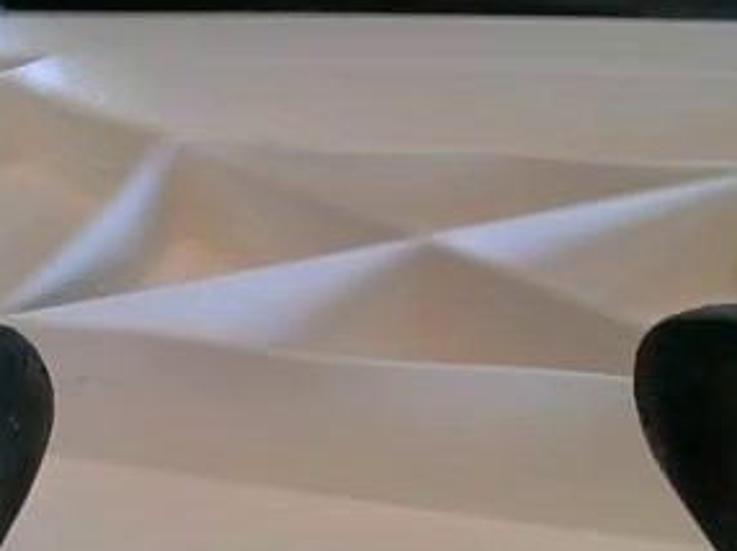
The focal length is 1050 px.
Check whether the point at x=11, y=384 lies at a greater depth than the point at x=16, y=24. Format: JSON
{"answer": false}
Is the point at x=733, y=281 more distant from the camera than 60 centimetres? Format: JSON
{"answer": false}
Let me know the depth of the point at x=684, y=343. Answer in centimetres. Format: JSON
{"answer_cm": 10.1}
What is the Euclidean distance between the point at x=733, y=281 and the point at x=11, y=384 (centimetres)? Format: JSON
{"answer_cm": 20.6}
